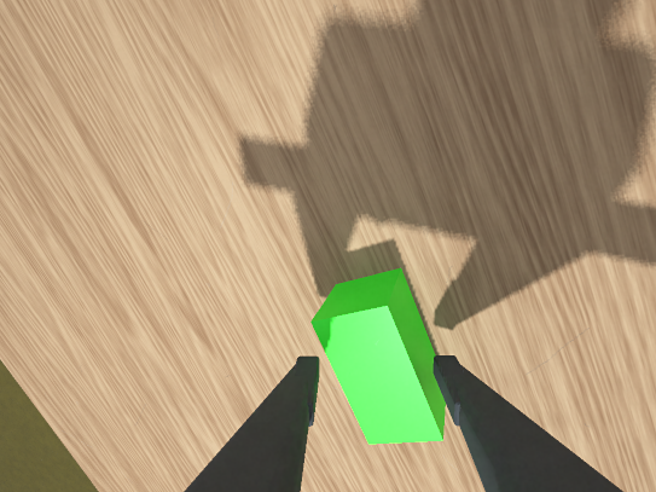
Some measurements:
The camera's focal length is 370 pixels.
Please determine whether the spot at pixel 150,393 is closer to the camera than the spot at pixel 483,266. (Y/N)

N

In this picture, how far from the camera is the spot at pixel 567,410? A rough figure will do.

I'd say 14cm.

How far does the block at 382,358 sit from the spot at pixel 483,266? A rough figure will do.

It's about 5cm.

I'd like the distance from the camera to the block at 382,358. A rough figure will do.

The block at 382,358 sits about 12cm away.

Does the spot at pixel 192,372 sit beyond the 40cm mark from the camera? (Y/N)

N

